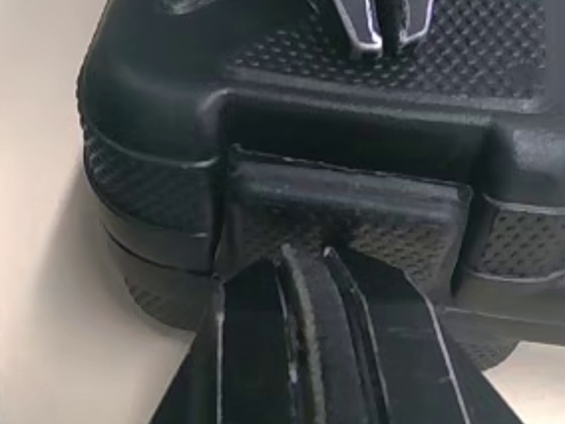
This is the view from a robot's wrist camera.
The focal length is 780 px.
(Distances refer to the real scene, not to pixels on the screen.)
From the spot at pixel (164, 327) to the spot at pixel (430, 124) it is seven centimetres.
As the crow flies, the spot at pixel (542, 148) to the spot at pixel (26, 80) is twelve centimetres.
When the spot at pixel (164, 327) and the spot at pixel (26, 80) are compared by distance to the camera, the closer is the spot at pixel (164, 327).
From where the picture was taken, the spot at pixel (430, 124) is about nine centimetres away.
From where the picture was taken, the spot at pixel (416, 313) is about eight centimetres away.
